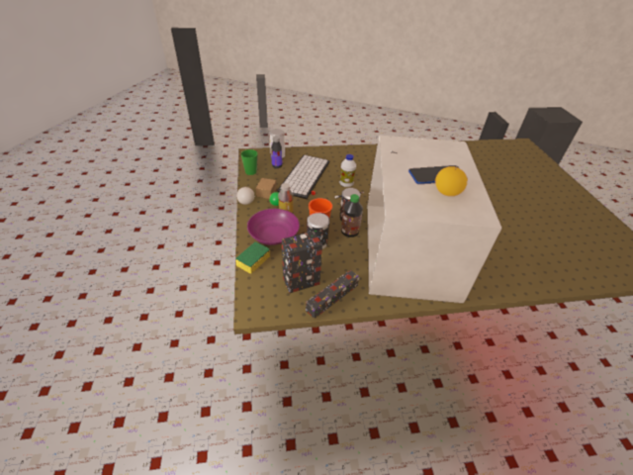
Prompt: What's the camera depth reading for the bottle @ [351, 217]?
[a] 1.27 metres
[b] 0.51 metres
[c] 0.80 metres
[d] 0.32 metres
Response: [a] 1.27 metres

Prompt: ok so point [448, 153] and the cup @ [249, 161], which one is further away from the camera in this shot
[a] the cup @ [249, 161]
[b] point [448, 153]
Response: [a] the cup @ [249, 161]

Prompt: The bowl @ [272, 226] is less than 0.9 metres from camera, true?
[a] No
[b] Yes
Response: [a] No

Prompt: Estimate the distance between the camera and point [100, 444].
[a] 2.93 metres
[b] 1.56 metres
Response: [b] 1.56 metres

Prompt: Depth-wise, point [312, 230] or point [631, 386]: which comes first?
[a] point [312, 230]
[b] point [631, 386]
Response: [a] point [312, 230]

Prompt: Is point [260, 253] nearer the camera than point [307, 162], or is it the reverse?
[a] point [260, 253]
[b] point [307, 162]
Response: [a] point [260, 253]

Prompt: How far is point [440, 273] from where the picture was taken?
[a] 1.06 metres
[b] 0.27 metres
[c] 0.43 metres
[d] 0.67 metres
Response: [a] 1.06 metres

